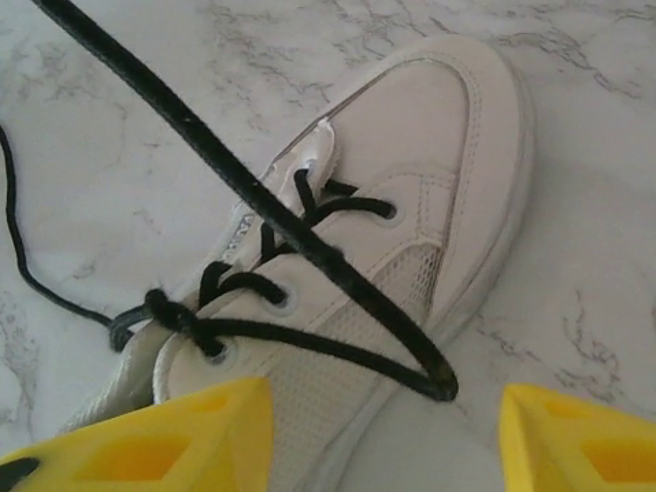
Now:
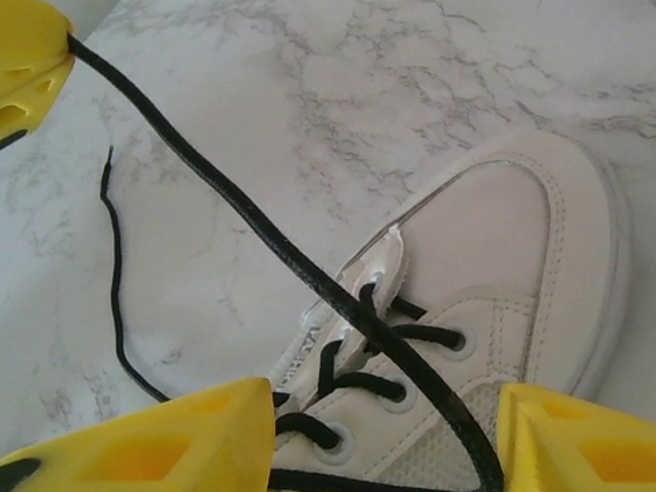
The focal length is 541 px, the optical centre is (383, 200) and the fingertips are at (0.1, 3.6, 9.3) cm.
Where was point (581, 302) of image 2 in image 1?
[495, 176]
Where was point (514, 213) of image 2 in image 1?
[436, 104]
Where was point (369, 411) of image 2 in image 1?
[309, 273]
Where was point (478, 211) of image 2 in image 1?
[404, 103]
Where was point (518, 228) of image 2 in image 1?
[440, 116]
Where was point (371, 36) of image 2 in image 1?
out of view
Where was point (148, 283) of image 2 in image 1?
[50, 200]
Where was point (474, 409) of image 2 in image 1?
[404, 267]
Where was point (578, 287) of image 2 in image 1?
[493, 164]
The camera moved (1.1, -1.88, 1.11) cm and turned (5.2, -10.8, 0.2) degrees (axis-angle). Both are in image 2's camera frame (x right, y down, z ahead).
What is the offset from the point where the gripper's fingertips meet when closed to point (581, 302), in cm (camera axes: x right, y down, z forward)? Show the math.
In image 1: (495, 176)
Lens distortion: small
Corrected for the turn = (495, 176) rotated by (-5.2, 10.8, -0.2) degrees = (607, 225)
Parallax in y = 225 - 302 = -77 px
Pixels from centre = 225 - 200 = 25 px
Depth = (focal length * move down - pixels from centre * move ahead) / parallax = (541 * (-1.88) - 25 * 1.11) / (-77) = (-1017.08 - 27.75) / (-77) = -1044.83 / (-77) = 13.6 cm
Right of the camera = (x - centre x) * depth / focal length = (581 - 383) * 13.6 / 541 = 5.0 cm
Down from the camera = (y - centre y) * depth / focal length = (302 - 200) * 13.6 / 541 = 2.6 cm
Offset = (right, down, depth) - fingertips = (5.0, 2.6, 13.6) - (0.1, 3.6, 9.3) = (4.9, -1.0, 4.3) cm
Between the fingers? no
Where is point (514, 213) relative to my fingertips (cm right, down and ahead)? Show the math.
In image 1: (436, 104)
Lens distortion: small
Corrected for the turn = (436, 104) rotated by (-5.2, 10.8, -0.2) degrees = (541, 151)
Parallax in y = 151 - 213 = -62 px
Pixels from centre = 151 - 200 = -49 px
Depth = (focal length * move down - pixels from centre * move ahead) / parallax = (541 * (-1.88) - (-49) * 1.11) / (-62) = (-1017.08 - (-54.39)) / (-62) = -962.69 / (-62) = 15.5 cm
Right of the camera = (x - centre x) * depth / focal length = (514 - 383) * 15.5 / 541 = 3.8 cm
Down from the camera = (y - centre y) * depth / focal length = (213 - 200) * 15.5 / 541 = 0.4 cm
Offset = (right, down, depth) - fingertips = (3.8, 0.4, 15.5) - (0.1, 3.6, 9.3) = (3.7, -3.2, 6.2) cm
Between the fingers? no
